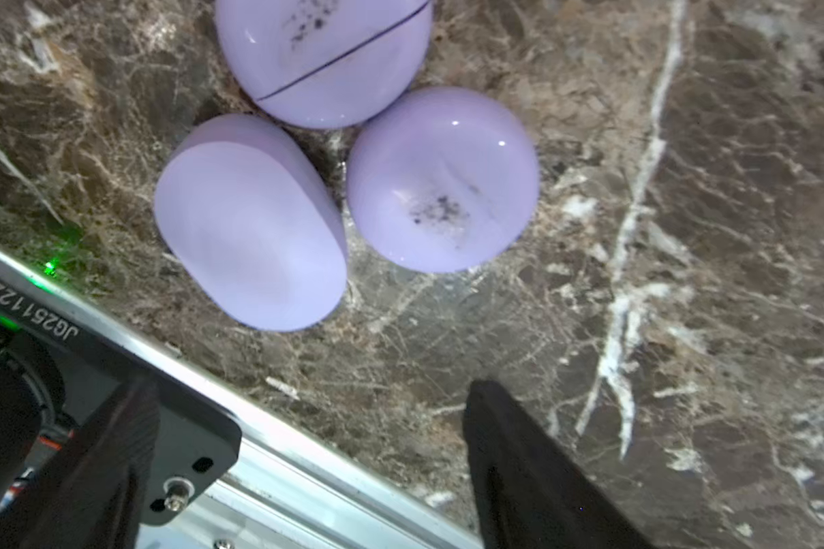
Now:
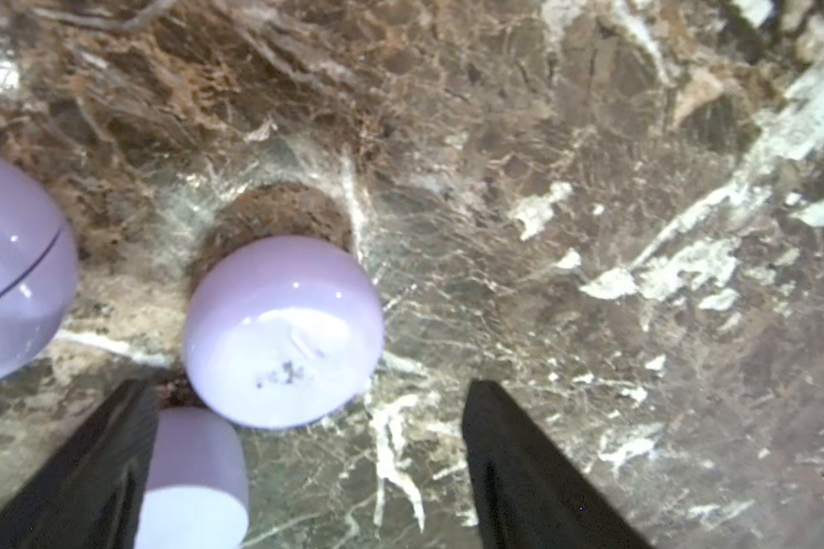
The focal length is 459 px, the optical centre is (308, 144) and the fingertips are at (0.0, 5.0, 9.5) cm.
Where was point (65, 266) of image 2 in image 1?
[425, 33]
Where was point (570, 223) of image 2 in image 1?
out of view
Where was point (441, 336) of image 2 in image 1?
[719, 219]
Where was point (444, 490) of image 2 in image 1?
[662, 414]
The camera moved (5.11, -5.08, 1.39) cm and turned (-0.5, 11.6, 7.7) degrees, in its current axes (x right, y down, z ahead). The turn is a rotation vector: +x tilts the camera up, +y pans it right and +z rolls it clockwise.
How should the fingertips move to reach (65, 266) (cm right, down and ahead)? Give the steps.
Match in image 1: (425, 33)
Lens distortion: small
With the camera's turn undone = (425, 33) rotated by (0.5, -11.6, -7.7) degrees = (314, 24)
Parallax in x = 314 − 65 = 249 px
Pixels from centre = 314 − 308 = 6 px
Depth = (focal length × move right − pixels from centre × move ahead) / parallax = (459 × 5.11 − 6 × 1.39) / 249 = (2345.49 − 8.34) / 249 = 2337.15 / 249 = 9.4 cm
Right of the camera ≈ -5.0 cm
Down from the camera ≈ 2.3 cm
From the fingertips = (right, down, depth) − fingertips = (-5.0, 2.3, 9.4) − (0.0, 5.0, 9.5) = (-5.0, -2.7, -0.1) cm
If I closed now, would that point be between the fingertips? no
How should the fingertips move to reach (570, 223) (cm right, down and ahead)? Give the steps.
Match in image 1: out of view, so can't triangulate
Depth ≈ 13.2 cm
Right of the camera ≈ 7.5 cm
Down from the camera ≈ 2.1 cm
From the fingertips = (right, down, depth) − fingertips = (7.5, 2.1, 13.2) − (0.0, 5.0, 9.5) = (7.5, -2.9, 3.7) cm
If I closed now, would that point be between the fingertips? no
